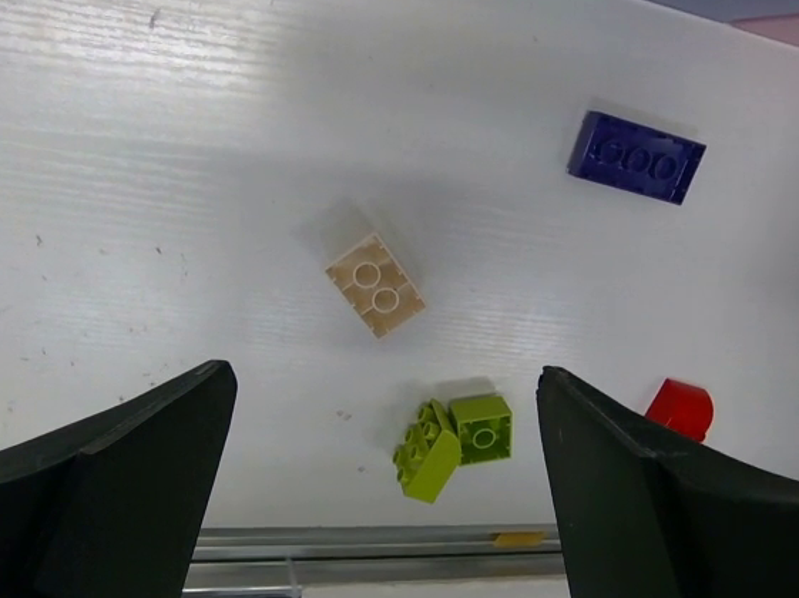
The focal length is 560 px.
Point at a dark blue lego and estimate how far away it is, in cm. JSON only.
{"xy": [618, 153], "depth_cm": 27.5}
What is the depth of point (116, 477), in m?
0.090
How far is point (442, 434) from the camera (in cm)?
29.7
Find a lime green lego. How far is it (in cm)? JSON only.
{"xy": [427, 457], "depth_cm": 30.1}
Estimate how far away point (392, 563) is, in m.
0.374
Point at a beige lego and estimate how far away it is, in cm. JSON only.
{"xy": [368, 274], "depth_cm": 26.5}
